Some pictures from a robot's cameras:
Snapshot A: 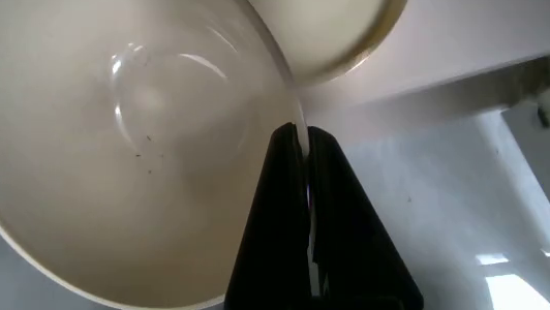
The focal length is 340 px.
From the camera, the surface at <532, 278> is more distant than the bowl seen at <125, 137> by 37.3 cm.
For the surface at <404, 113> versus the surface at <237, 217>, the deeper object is the surface at <404, 113>.
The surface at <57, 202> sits 16.6 cm from the camera.
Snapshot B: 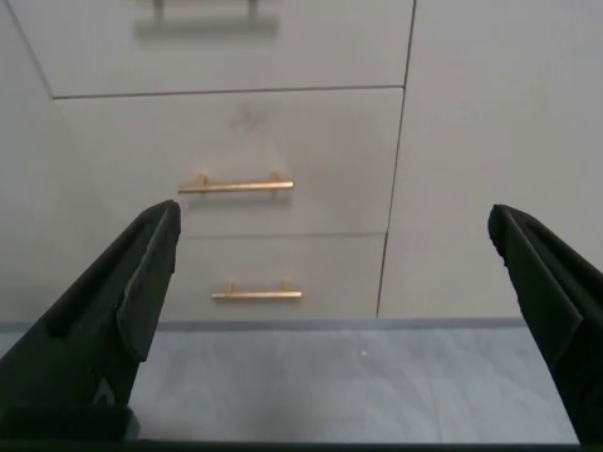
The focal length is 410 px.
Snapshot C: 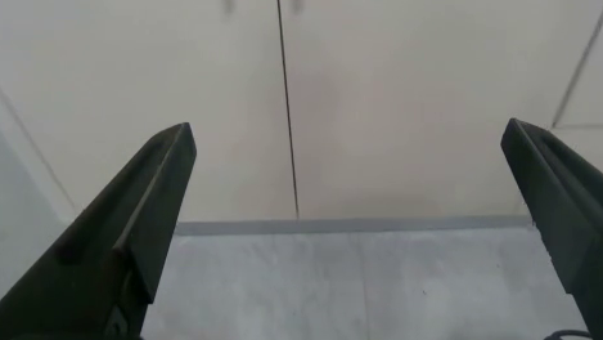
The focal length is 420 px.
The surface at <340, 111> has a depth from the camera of 56.4 cm.
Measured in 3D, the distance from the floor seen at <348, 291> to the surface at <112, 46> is 56.7 cm.
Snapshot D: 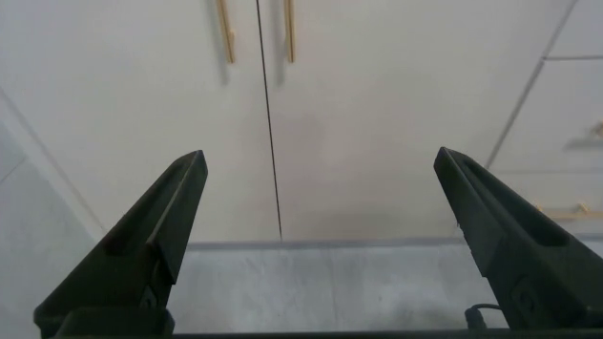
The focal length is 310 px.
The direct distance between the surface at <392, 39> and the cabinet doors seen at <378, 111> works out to 10.4 cm.
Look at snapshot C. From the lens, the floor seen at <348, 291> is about 79.2 cm away.
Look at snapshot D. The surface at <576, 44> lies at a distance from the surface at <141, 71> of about 56.9 cm.
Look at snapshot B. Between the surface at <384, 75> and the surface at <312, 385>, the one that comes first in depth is the surface at <384, 75>.
